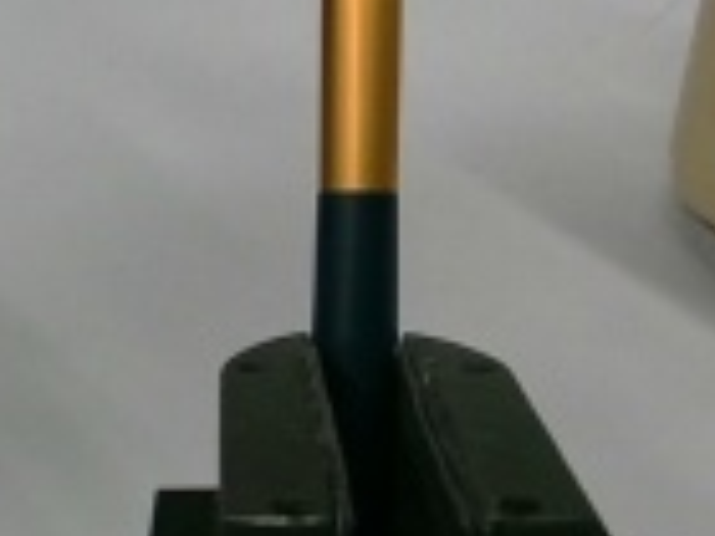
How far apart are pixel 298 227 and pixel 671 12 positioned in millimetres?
136

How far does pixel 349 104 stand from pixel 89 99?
9.81 inches

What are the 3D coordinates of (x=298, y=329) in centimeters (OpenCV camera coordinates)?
(-1.4, 1.4, 25.5)

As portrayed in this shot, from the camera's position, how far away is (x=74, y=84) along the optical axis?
326mm

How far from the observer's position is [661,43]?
12.90 inches

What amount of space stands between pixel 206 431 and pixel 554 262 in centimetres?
9.2

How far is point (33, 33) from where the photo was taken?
346mm

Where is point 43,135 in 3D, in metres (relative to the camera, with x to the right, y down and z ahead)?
(-0.089, -0.037, 0.310)

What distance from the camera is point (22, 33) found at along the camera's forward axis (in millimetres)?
347

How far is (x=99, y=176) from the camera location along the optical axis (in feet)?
0.970

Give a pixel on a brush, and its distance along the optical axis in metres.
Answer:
(360,58), 0.087 metres

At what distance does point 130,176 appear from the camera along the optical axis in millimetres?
295

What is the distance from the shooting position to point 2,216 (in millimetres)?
286

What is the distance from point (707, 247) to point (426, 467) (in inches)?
8.11

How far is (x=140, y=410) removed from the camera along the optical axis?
0.784 ft
